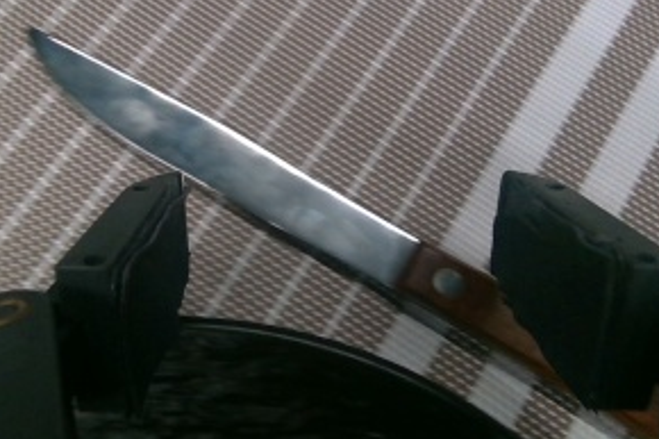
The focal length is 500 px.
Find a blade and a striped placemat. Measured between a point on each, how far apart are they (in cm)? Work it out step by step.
Blade: pixel (162, 126), depth ≈ 12.5 cm
Striped placemat: pixel (432, 42), depth ≈ 13.3 cm
Offset across the image ≈ 7.4 cm
Depth offset = 13.3 − 12.5 = 0.8 cm
Distance = √(offset across the image² + depth offset²) = √(7.4² + 0.8²) = 7.4 cm
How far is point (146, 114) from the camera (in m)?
0.126
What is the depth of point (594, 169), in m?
0.127
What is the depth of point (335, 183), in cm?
12.4
